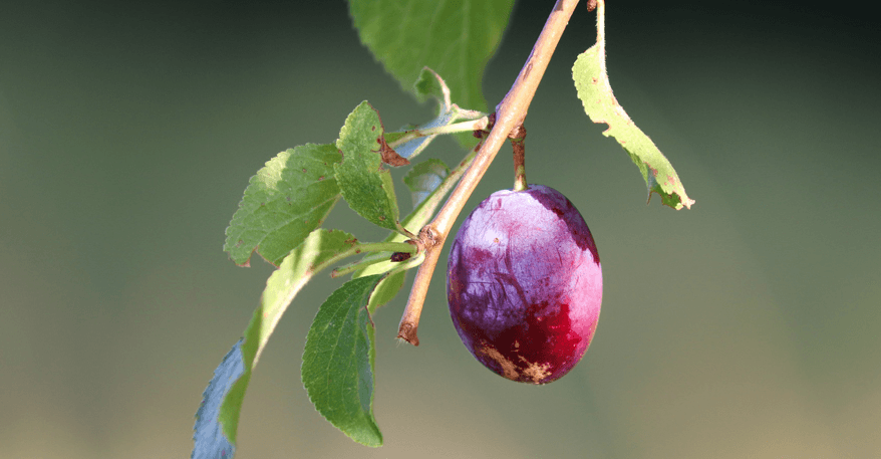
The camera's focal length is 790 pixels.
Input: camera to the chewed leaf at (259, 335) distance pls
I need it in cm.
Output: 14.4 cm
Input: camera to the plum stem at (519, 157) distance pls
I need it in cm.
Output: 18.7 cm
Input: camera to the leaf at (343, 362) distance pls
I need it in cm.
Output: 15.1 cm
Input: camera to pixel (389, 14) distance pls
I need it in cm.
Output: 23.1 cm
